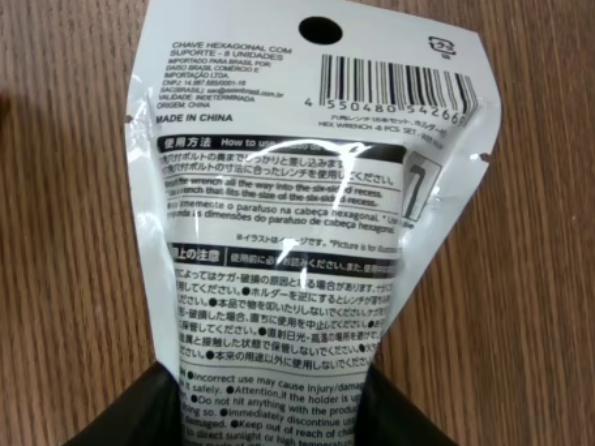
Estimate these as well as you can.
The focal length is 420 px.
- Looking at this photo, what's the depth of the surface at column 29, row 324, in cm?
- About 9.2 centimetres
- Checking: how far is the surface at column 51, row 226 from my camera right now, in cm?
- About 9.3 centimetres
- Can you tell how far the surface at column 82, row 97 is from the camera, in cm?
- About 9.4 centimetres
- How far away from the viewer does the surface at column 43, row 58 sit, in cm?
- About 9.3 centimetres
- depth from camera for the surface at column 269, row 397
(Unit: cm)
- About 7.6 centimetres
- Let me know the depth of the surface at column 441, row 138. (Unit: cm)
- About 8.5 centimetres
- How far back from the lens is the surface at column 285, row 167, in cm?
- About 7.7 centimetres
